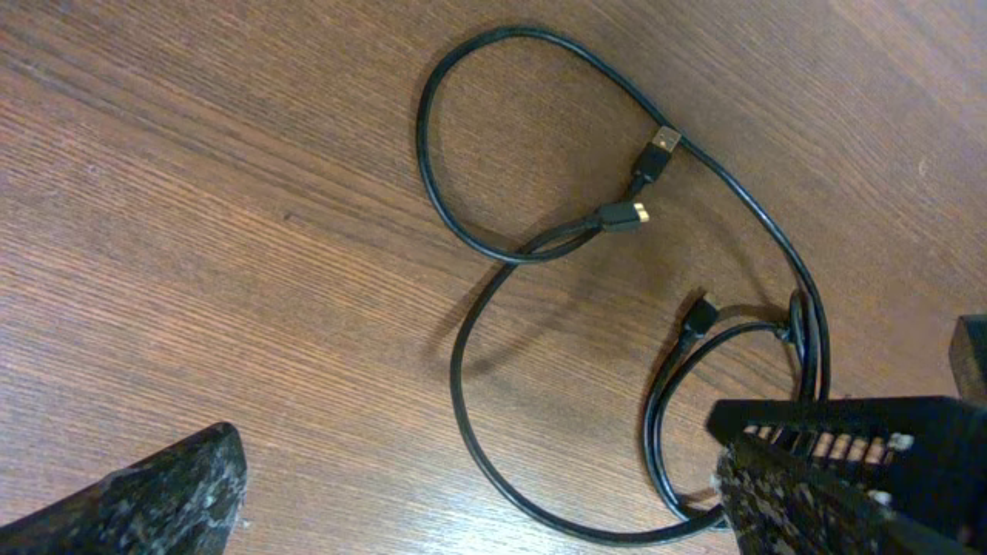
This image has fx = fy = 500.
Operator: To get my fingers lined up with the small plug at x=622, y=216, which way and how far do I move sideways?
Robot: For the small plug at x=622, y=216: 2.8in right.
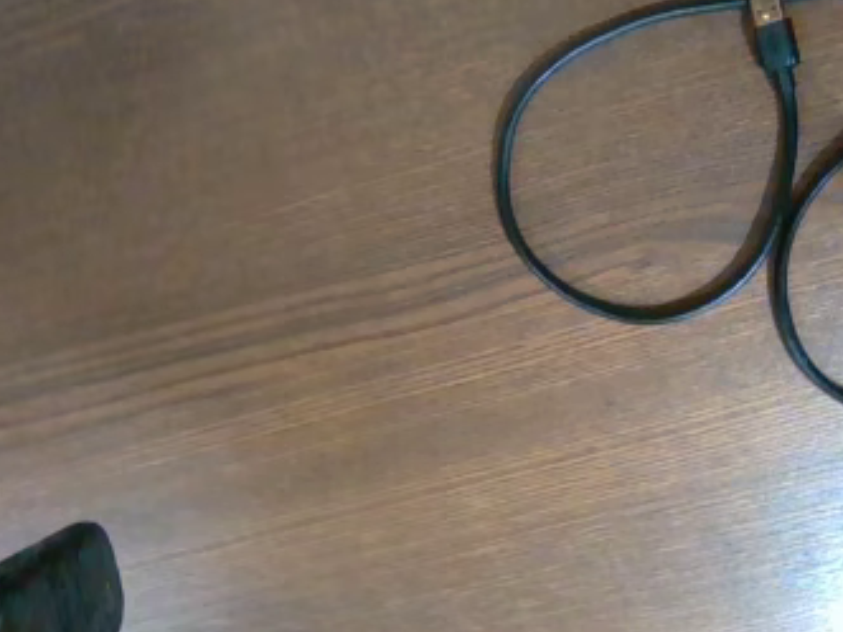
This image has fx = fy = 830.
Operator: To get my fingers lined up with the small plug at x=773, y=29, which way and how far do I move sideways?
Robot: For the small plug at x=773, y=29: 4.0in right.
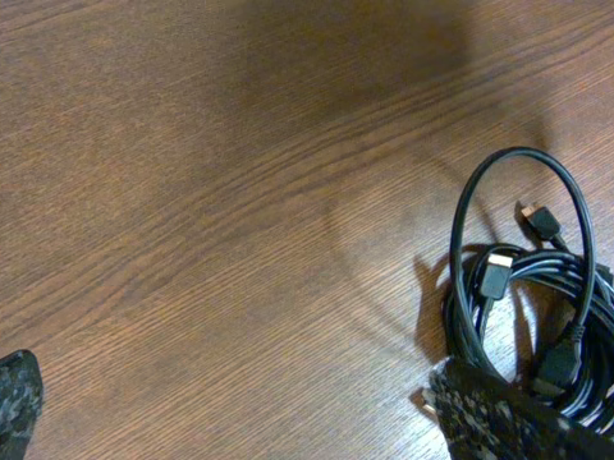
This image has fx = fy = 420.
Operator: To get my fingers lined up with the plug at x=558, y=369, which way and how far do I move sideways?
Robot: For the plug at x=558, y=369: 7.8in right.
